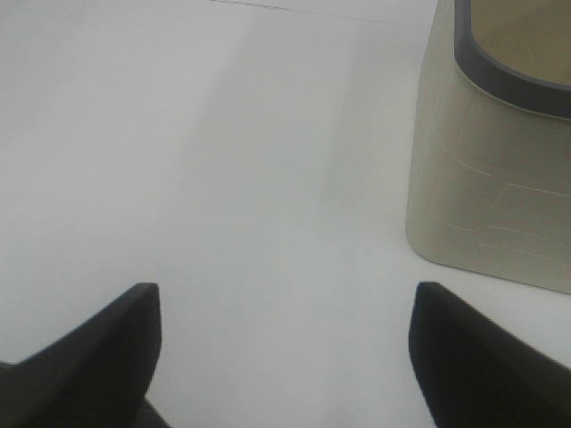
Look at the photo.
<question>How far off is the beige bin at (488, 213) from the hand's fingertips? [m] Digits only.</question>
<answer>0.25</answer>
